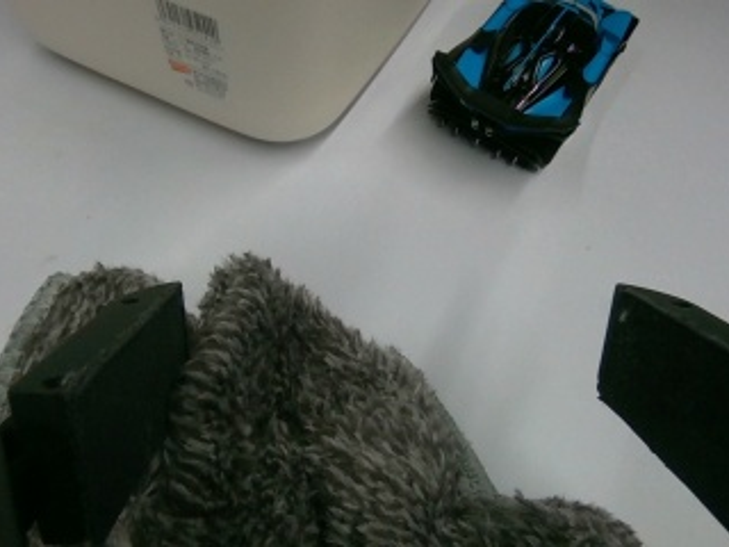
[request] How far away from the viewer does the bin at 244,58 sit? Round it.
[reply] Approximately 7in
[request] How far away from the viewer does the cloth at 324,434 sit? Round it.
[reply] Approximately 5in
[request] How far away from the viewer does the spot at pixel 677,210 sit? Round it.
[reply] Approximately 9in
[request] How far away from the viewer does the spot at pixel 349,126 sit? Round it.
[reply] Approximately 9in
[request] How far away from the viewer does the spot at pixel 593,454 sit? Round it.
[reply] Approximately 7in
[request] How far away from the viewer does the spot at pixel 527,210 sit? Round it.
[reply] Approximately 9in
